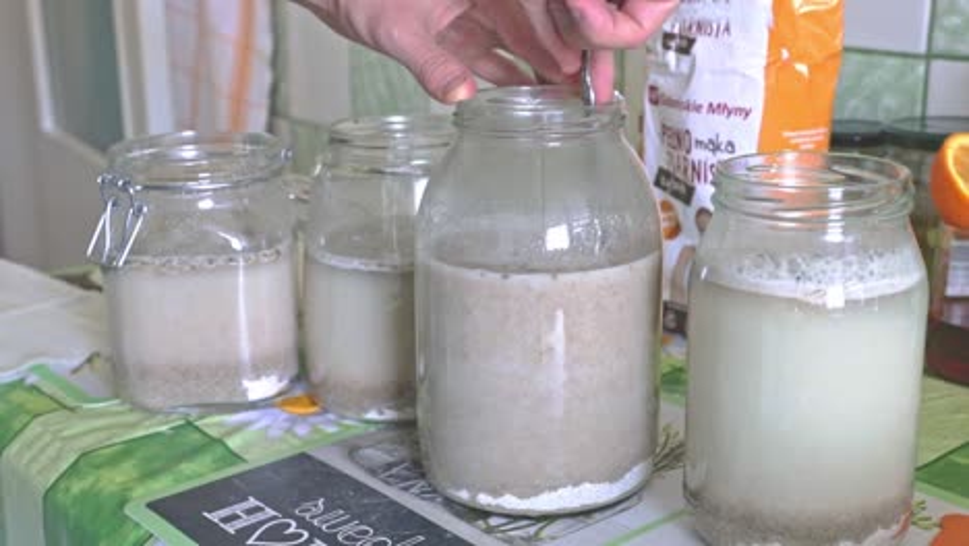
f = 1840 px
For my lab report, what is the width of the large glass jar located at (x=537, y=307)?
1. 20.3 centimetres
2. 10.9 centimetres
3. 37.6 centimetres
2
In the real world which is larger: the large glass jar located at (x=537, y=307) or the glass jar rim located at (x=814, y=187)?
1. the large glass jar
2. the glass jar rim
1
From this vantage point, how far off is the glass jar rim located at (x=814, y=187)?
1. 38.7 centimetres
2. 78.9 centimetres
2
